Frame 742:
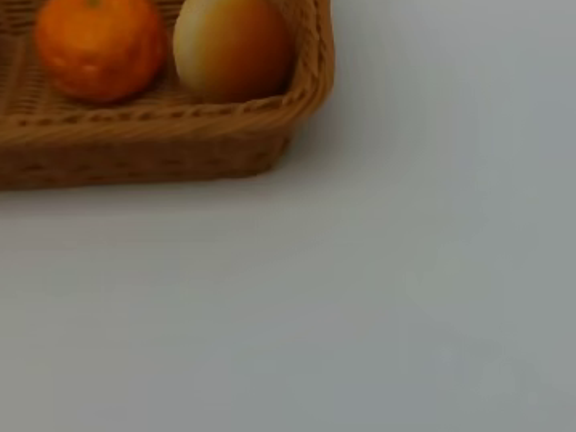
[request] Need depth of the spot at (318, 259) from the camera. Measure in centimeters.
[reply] 50.5 cm
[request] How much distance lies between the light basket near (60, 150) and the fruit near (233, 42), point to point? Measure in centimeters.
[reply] 10.9 cm
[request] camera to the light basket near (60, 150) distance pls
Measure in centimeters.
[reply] 50.9 cm
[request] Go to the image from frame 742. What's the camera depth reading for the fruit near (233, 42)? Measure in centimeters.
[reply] 53.0 cm
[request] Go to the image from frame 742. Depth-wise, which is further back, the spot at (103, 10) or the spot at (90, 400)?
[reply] The spot at (103, 10)
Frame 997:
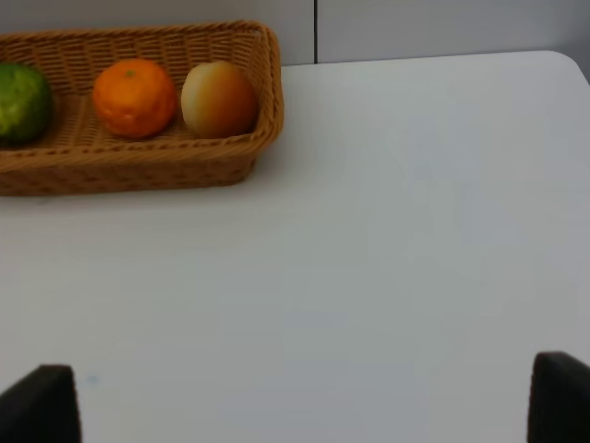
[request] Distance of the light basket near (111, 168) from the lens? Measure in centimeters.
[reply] 50.0 cm
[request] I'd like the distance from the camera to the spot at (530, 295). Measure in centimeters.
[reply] 45.4 cm
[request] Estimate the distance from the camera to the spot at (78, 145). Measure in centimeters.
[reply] 57.1 cm
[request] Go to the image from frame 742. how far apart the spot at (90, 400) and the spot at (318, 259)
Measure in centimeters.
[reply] 13.5 cm
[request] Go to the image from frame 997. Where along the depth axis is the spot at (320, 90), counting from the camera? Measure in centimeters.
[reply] 64.4 cm
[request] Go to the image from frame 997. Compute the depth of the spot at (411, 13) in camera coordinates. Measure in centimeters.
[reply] 63.3 cm
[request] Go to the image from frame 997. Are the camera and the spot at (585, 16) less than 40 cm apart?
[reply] Nope
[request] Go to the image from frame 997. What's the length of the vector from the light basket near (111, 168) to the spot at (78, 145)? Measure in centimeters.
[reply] 9.2 cm
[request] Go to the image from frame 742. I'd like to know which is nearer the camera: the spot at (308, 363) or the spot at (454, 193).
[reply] The spot at (308, 363)
